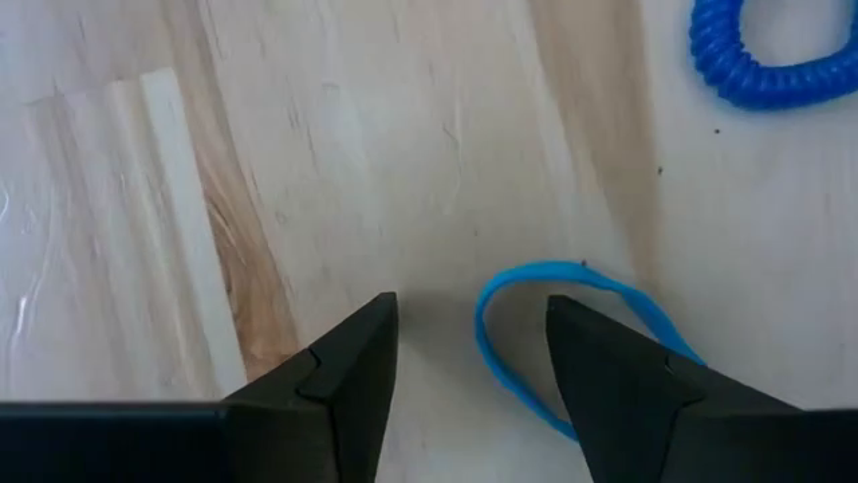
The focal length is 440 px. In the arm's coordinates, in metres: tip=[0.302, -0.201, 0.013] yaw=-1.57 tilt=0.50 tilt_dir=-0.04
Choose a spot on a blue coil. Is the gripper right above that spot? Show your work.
Blue coil: at (760, 87)
Going straight down, the gripper lands at: (471, 320)
Gap right in the picture ≈ 0.068 m
Gap up in the picture ≈ 0.055 m
Picture right, in the arm's axes = (cos(yaw), sin(yaw)) = (cos(-1.57), sin(-1.57)) = (0.001, -1.000)
Picture up, in the arm's axes = (-sin(yaw), cos(yaw)) = (1.000, 0.001)
Move = gap right · picture right + gap up · picture up = 0.068 · (0.001, -1.000) + 0.055 · (1.000, 0.001) = (0.055, -0.068) m
New position = tip + move = (0.302, -0.201) + (0.055, -0.068) = (0.357, -0.269) m
Distance to move = √(0.055² + (-0.068)²) = 0.087 m
Lined up (within 0.02 m)? 0.087 ≥ 0.02, so no
